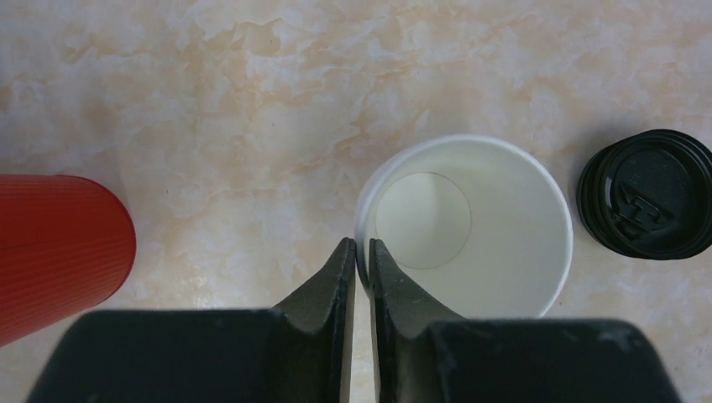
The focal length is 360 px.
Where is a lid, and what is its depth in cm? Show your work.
Location: (646, 178)
Edges: (644, 133), (644, 258)
Span in the image = 258 - 133 = 125 px
True span ≈ 9.0 cm
Distance = focal length * true span / span in the image = 360 * 9.0 / 125 = 25.9 cm
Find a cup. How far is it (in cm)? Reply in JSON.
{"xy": [463, 209], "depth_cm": 21.2}
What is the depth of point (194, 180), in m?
0.282
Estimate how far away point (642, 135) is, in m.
0.255
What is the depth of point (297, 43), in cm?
28.0
